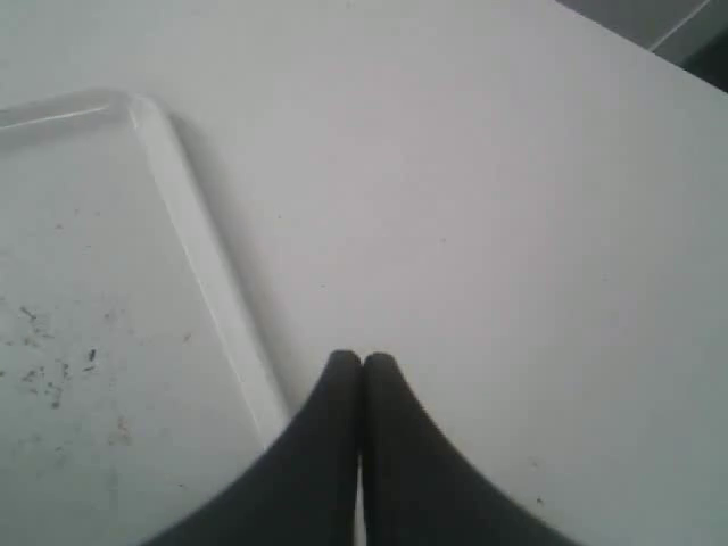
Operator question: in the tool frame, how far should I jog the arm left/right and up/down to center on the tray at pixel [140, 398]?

10.9 centimeters left; 9.7 centimeters down.

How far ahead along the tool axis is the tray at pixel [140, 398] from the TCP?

13.8 centimeters.

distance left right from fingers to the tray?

10.9 centimeters left.

